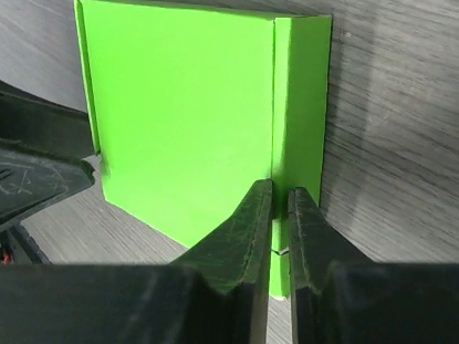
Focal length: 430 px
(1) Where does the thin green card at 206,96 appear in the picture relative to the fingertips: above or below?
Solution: Above.
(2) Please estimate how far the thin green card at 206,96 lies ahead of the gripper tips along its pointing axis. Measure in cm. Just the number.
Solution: 2.9
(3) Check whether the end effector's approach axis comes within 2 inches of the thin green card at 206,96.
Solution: Yep.
